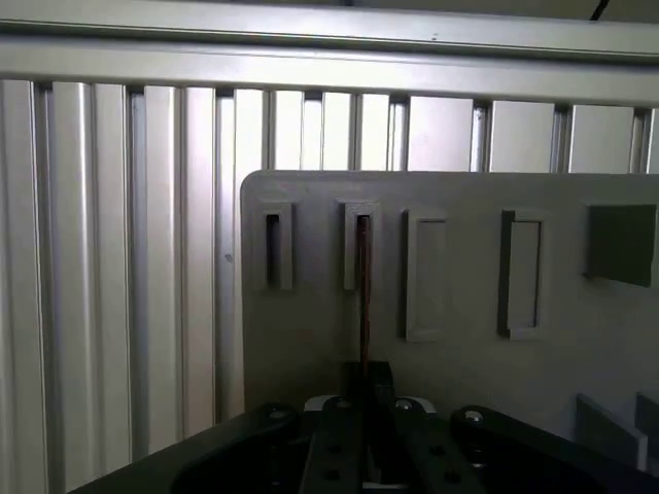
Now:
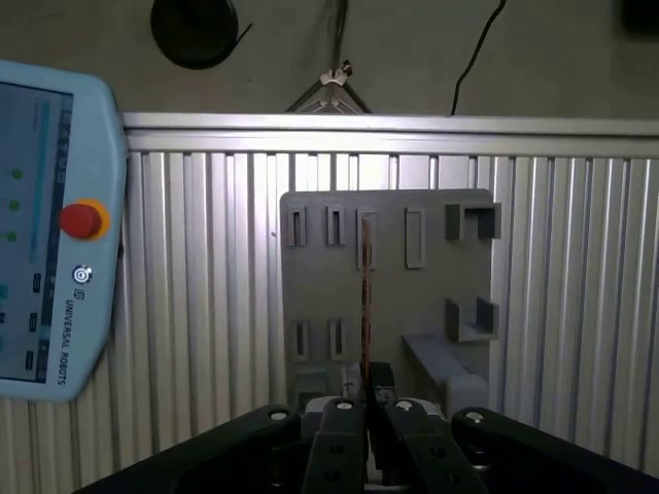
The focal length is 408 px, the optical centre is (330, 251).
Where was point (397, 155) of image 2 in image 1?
[490, 102]
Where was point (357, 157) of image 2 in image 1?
[407, 103]
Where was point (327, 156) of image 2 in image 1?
[345, 98]
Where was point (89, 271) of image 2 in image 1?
out of view
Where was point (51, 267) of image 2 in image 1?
out of view
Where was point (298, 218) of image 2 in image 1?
[276, 228]
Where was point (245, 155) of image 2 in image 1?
[173, 91]
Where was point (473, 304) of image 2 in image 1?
[628, 407]
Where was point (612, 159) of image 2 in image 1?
out of view
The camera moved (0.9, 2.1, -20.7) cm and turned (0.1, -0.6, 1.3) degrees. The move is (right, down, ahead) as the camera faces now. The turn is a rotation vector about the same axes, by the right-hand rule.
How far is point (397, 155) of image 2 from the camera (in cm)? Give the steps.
Match in image 1: (490, 102)
Lens distortion: small
Without the rotation = (490, 102) rotated by (-0.1, 0.6, -1.3) degrees = (491, 99)
Disparity in x = 491 - 397 = 94 px
Pixels from centre = 491 - 330 = 161 px
Depth = (focal length * move right - pixels from centre * move ahead) / disparity = (408 * 0.9 - 161 * (-20.7)) / 94 = (367.2 - (-3332.7)) / 94 = 3699.9 / 94 = 39.4 cm
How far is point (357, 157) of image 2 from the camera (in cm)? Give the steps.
Match in image 1: (407, 103)
Lens distortion: small
Without the rotation = (407, 103) rotated by (-0.1, 0.6, -1.3) degrees = (408, 102)
Disparity in y = 102 - 157 = -55 px
Pixels from centre = 102 - 251 = -149 px
Depth = (focal length * move down - pixels from centre * move ahead) / disparity = (408 * 2.1 - (-149) * (-20.7)) / (-55) = (856.8 - 3084.3) / (-55) = -2227.5 / (-55) = 40.5 cm
